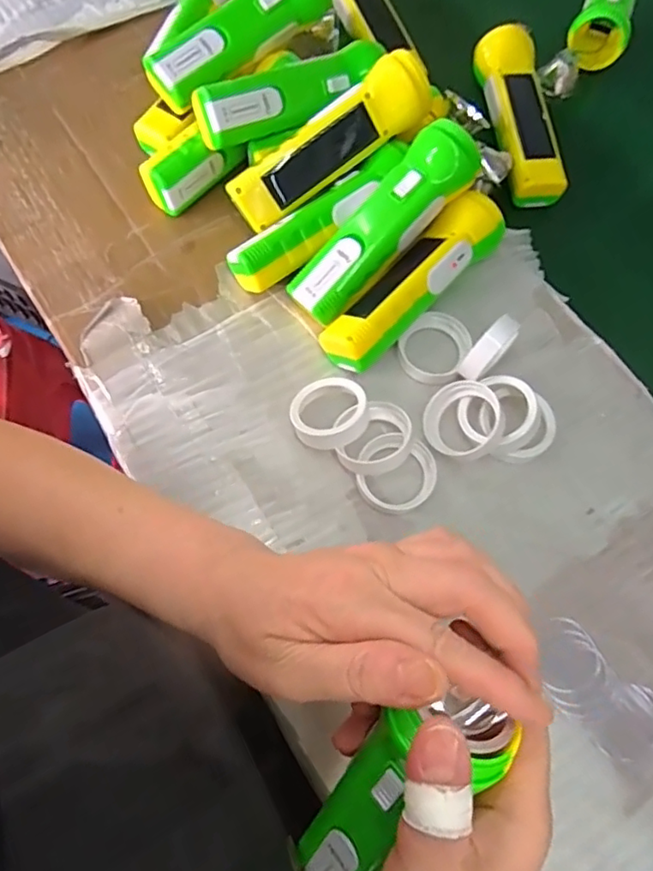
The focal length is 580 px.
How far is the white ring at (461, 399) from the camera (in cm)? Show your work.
Endpoints: (422, 420), (503, 419)
Actual size: about 5.4 cm
Size in the image = sqrt((503 - 422)^2 + (420 - 419)^2) = 81 px
Distance = focal length * actual size / size in the image = 580 * 5.4 / 81 = 38.7 cm
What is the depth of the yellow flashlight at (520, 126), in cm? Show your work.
Endpoints: (497, 25), (541, 206)
Actual size: about 15.4 cm
Size in the image = sqrt((541 - 497)^2 + (206 - 25)^2) = 186 px
Distance = focal length * actual size / size in the image = 580 * 15.4 / 186 = 48.0 cm
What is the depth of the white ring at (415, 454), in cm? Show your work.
Endpoints: (355, 477), (437, 476)
Actual size: about 5.5 cm
Size in the image = sqrt((437 - 355)^2 + (477 - 476)^2) = 82 px
Distance = focal length * actual size / size in the image = 580 * 5.5 / 82 = 38.9 cm
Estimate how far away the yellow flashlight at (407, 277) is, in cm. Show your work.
Endpoints: (334, 364), (494, 204)
Actual size: about 16.7 cm
Size in the image = sqrt((494 - 334)^2 + (364 - 204)^2) = 226 px
Distance = focal length * actual size / size in the image = 580 * 16.7 / 226 = 42.9 cm
